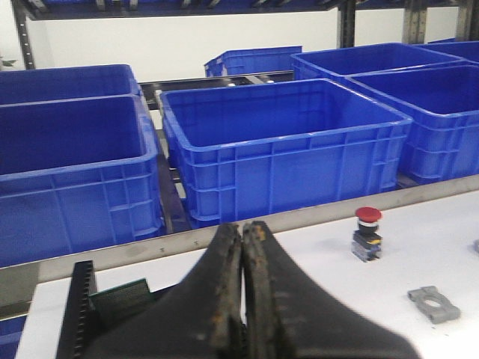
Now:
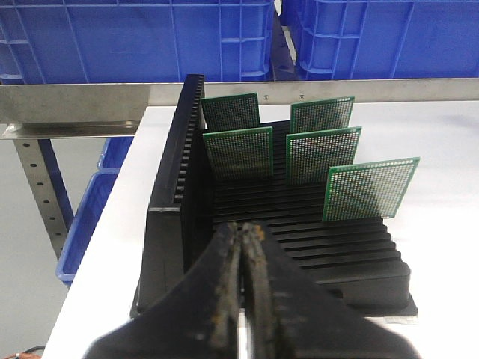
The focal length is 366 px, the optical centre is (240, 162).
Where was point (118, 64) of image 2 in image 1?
[2, 249]
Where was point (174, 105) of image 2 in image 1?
[67, 278]
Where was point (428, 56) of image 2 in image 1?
[295, 192]
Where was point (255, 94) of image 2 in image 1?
[143, 279]
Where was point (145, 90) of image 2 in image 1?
[34, 269]
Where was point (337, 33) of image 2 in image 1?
[216, 186]
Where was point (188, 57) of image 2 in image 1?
[77, 229]
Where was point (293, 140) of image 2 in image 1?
hidden
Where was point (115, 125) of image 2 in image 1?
[2, 308]
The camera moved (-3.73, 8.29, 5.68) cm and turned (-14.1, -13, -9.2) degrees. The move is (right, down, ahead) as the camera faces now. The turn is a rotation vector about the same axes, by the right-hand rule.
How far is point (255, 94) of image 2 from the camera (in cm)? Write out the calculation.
Same point in image 1: (143, 279)
Lens distortion: small
With the camera's turn undone = (143, 279) rotated by (14.1, 13, 9.2) degrees = (221, 174)
Shift in y = 174 - 94 = 80 px
Pixels from centre = 174 - 162 = 12 px
Depth = (focal length * move down - pixels from centre * move ahead) / shift = (366 * 8.29 - 12 * 5.68) / 80 = (3034.14 - 68.16) / 80 = 2965.98 / 80 = 37.1 cm
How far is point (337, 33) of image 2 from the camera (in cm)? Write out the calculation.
Same point in image 1: (216, 186)
Lens distortion: small
With the camera's turn undone = (216, 186) rotated by (14.1, 13, 9.2) degrees = (304, 98)
Shift in y = 98 - 33 = 65 px
Pixels from centre = 98 - 162 = -64 px
Depth = (focal length * move down - pixels from centre * move ahead) / shift = (366 * 8.29 - (-64) * 5.68) / 65 = (3034.14 - (-363.52)) / 65 = 3397.66 / 65 = 52.3 cm
